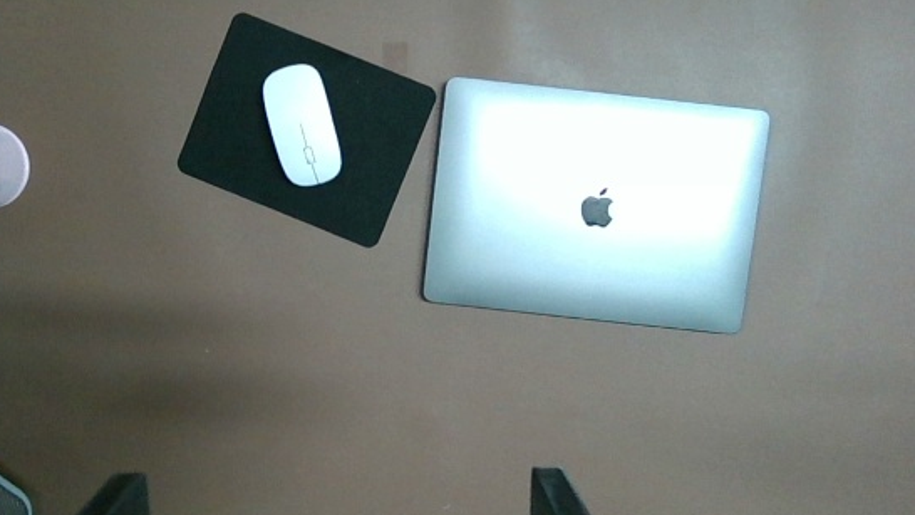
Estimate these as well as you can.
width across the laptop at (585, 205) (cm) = 21
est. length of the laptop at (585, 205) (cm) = 30
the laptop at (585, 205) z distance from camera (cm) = 61
